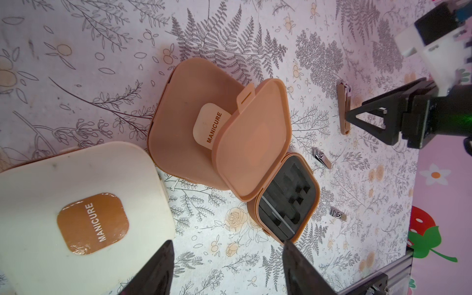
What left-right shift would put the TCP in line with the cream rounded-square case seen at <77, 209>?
4.4 inches to the left.

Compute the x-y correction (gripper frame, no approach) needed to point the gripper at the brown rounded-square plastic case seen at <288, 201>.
3.3 inches to the right, 3.1 inches down.

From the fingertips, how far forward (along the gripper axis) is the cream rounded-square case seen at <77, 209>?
1.0 inches.

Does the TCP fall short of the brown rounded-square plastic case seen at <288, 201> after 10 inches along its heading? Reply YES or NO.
NO.

